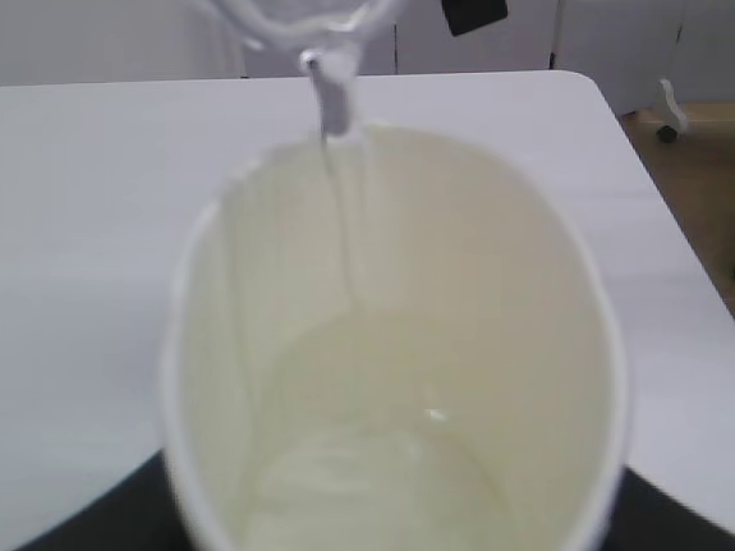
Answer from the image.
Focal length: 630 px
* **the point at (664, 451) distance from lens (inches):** 10.1
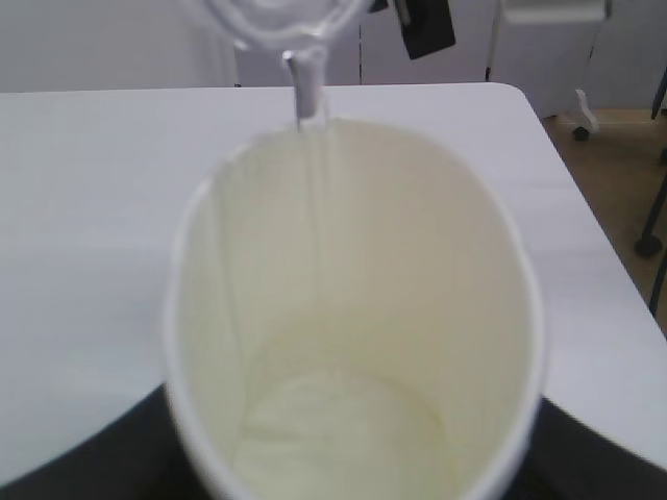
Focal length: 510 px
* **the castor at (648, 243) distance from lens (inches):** 54.7
